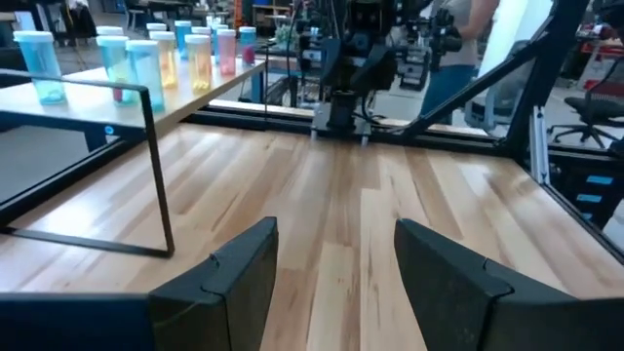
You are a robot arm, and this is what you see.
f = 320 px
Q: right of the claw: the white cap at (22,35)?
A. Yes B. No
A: B. No
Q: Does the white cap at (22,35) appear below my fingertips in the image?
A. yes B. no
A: B. no
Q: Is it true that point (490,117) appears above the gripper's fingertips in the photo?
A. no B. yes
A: B. yes
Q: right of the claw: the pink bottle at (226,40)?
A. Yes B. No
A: B. No
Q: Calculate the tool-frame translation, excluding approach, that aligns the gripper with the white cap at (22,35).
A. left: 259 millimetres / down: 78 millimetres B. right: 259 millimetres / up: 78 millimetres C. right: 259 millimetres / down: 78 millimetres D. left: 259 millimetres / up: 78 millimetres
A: D. left: 259 millimetres / up: 78 millimetres
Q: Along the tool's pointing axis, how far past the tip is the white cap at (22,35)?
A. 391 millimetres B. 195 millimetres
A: B. 195 millimetres
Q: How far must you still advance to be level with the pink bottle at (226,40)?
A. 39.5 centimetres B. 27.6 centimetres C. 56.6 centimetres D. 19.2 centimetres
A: A. 39.5 centimetres
